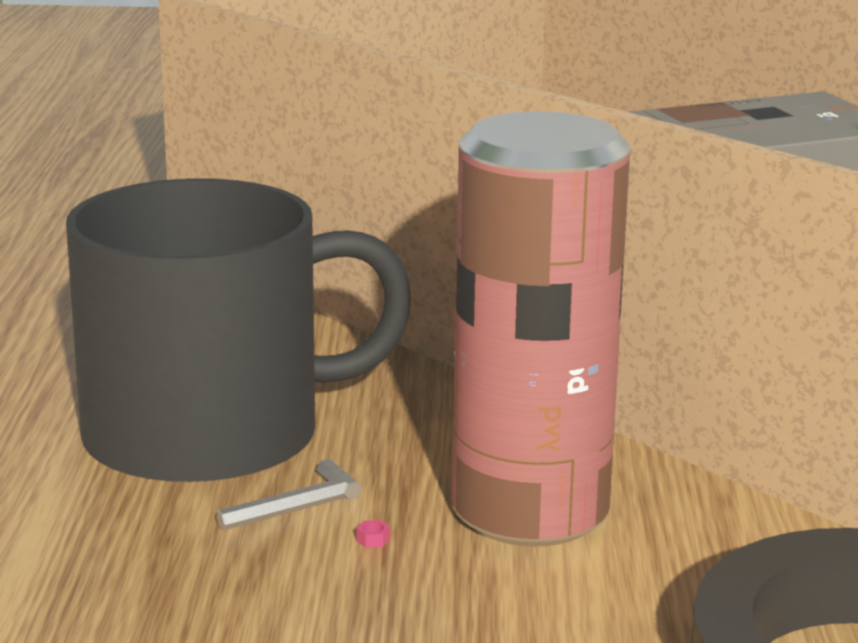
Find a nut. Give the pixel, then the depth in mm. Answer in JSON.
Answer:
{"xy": [373, 533], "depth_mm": 579}

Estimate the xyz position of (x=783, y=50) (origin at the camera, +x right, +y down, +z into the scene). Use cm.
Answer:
(17.2, -13.2, 86.7)

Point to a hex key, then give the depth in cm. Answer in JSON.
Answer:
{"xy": [294, 498], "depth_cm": 60.0}

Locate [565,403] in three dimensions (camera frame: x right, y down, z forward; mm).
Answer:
(43, 26, 559)

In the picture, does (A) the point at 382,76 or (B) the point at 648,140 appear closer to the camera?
(B) the point at 648,140

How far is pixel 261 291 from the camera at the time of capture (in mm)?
605

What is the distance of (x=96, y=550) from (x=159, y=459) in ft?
0.169

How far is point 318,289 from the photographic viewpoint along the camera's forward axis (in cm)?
76.3

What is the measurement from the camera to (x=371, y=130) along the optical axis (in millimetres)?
712

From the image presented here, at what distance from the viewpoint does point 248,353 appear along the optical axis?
61.0cm

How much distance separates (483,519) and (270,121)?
0.805 feet

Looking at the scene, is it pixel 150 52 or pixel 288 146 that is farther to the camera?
pixel 150 52

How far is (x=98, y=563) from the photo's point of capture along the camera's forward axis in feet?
1.867

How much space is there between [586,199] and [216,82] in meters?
0.285

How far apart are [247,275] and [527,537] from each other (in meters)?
0.128

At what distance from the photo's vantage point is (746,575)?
520 mm

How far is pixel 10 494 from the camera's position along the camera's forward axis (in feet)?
2.006

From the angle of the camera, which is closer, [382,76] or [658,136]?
[658,136]

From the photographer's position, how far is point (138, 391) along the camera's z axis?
2.004ft
